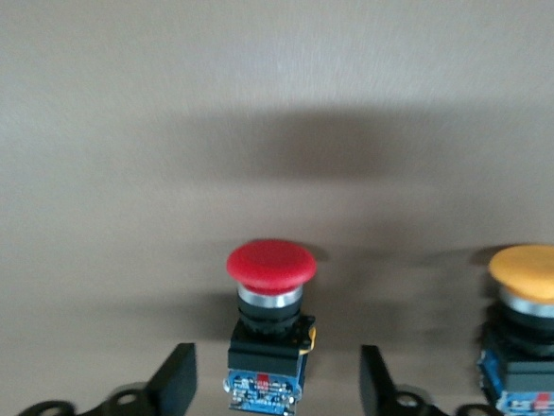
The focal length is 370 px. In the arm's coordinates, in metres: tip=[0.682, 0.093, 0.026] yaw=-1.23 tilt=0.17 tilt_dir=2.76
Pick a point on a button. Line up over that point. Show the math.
Button: at (269, 318)
Going straight down, the gripper lands at: (281, 360)
Offset right in the picture ≈ -0.005 m
Offset up in the picture ≈ 0.021 m
Picture right, in the arm's axes = (cos(yaw), sin(yaw)) = (cos(-1.23), sin(-1.23)) = (0.334, -0.942)
Picture up, in the arm's axes = (-sin(yaw), cos(yaw)) = (0.942, 0.334)
Move = offset right · picture right + offset up · picture up = -0.005 · (0.334, -0.942) + 0.021 · (0.942, 0.334) = (0.018, 0.012) m
Goal = tip + move = (0.682, 0.093) + (0.018, 0.012) = (0.700, 0.105) m
Distance to move = √(0.018² + 0.012²) = 0.022 m
Lined up to begin with (within 0.02 m)? 0.022 ≥ 0.02, so no
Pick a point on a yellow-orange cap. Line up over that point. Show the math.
Yellow-orange cap: at (545, 272)
Going straight down, the gripper lands at: (281, 360)
Offset right in the picture ≈ 0.109 m
Offset up in the picture ≈ 0.044 m
Picture right, in the arm's axes = (cos(yaw), sin(yaw)) = (cos(-1.23), sin(-1.23)) = (0.334, -0.942)
Picture up, in the arm's axes = (-sin(yaw), cos(yaw)) = (0.942, 0.334)
Move = offset right · picture right + offset up · picture up = 0.109 · (0.334, -0.942) + 0.044 · (0.942, 0.334) = (0.078, -0.088) m
Goal = tip + move = (0.682, 0.093) + (0.078, -0.088) = (0.760, 0.005) m
Distance to move = √(0.078² + (-0.088)²) = 0.118 m
Lined up to begin with (within 0.02 m)? 0.118 ≥ 0.02, so no
